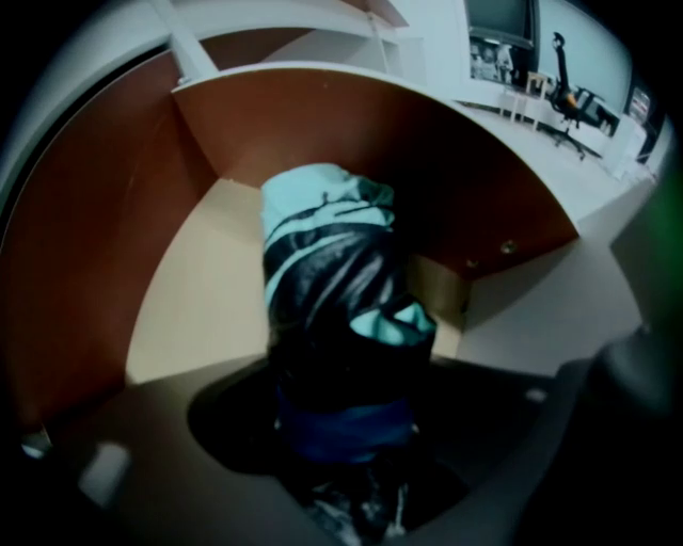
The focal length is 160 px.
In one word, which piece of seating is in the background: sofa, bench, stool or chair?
Chair

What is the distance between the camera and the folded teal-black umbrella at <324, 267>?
6.6 centimetres.

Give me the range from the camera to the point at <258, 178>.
11.0 centimetres.

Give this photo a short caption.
Teal and black bundle in a bin

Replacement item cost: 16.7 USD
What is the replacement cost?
The replacement cost is 16.7 USD.

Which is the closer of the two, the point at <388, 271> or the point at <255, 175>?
The point at <388, 271>.

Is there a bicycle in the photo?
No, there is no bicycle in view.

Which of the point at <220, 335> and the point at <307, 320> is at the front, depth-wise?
The point at <307, 320>.

